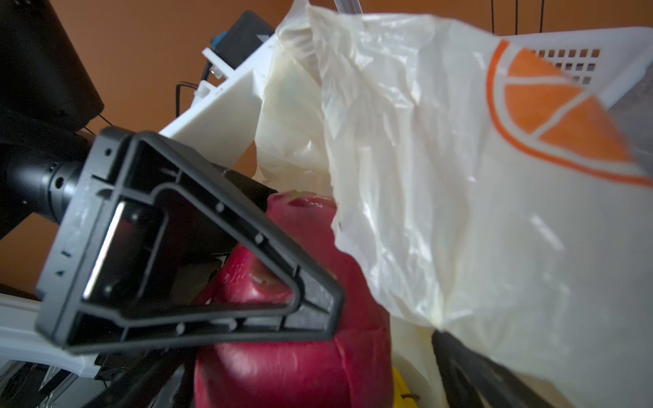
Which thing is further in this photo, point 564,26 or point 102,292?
point 564,26

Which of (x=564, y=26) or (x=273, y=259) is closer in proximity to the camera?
(x=273, y=259)

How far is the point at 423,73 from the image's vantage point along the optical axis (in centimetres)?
7.1

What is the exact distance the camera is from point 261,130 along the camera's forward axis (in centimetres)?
12.2

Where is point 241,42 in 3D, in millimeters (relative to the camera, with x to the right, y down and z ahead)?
(-41, -77, 120)

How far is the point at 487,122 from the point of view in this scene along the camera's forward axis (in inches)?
2.60

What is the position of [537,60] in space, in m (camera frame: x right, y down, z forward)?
(0.064, -0.038, 0.067)

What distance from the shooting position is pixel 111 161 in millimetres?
81

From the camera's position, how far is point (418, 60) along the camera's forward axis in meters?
0.072

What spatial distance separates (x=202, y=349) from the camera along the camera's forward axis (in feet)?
0.274

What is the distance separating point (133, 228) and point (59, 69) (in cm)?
10.3

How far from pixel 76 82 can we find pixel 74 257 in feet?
0.340

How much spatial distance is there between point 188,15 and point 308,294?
62.1cm

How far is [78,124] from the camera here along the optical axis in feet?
0.413

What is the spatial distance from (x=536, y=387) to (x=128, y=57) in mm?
670

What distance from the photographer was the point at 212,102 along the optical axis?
117mm

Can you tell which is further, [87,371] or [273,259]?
[87,371]

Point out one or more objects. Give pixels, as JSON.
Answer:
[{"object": "dragon fruit", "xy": [282, 364]}]
